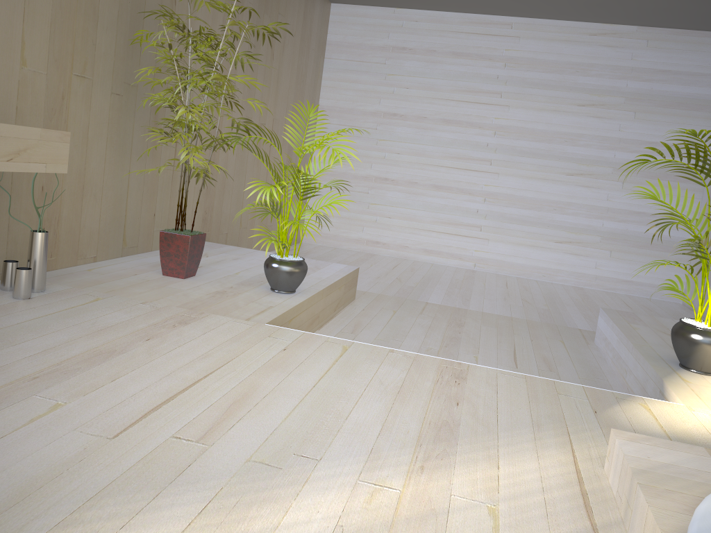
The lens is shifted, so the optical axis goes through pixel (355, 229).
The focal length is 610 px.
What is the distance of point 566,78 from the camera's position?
7.09 m

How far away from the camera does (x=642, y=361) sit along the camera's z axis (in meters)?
3.21

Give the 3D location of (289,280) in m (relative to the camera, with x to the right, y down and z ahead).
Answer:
(-0.38, 0.29, 3.53)

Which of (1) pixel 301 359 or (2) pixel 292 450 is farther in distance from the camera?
(1) pixel 301 359

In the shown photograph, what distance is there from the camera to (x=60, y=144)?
2.55 meters

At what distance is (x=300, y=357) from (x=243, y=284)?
1.33 meters

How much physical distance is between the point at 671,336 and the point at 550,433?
146 centimetres

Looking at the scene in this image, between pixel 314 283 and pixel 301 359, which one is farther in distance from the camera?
pixel 314 283

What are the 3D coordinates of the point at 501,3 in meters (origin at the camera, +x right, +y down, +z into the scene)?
(1.59, -2.47, 6.70)

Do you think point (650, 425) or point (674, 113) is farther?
point (674, 113)

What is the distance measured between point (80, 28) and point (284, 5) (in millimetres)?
3125

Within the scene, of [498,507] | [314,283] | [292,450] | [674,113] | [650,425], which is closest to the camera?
[498,507]

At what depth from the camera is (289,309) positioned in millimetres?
3233

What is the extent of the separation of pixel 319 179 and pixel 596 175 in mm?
3324

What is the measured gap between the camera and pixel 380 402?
82.8 inches

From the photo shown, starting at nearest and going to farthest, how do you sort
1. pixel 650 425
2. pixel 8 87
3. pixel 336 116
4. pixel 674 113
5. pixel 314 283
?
pixel 650 425, pixel 8 87, pixel 314 283, pixel 674 113, pixel 336 116

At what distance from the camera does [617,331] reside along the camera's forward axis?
387 cm

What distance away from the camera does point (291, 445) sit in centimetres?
171

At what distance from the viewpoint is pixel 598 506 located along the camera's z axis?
1.59 m

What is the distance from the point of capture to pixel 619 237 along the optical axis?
7.09 m

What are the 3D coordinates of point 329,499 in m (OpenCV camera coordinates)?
(-0.06, 0.64, 1.46)

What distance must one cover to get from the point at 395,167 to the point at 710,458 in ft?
20.0

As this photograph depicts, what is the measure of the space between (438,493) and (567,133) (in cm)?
628
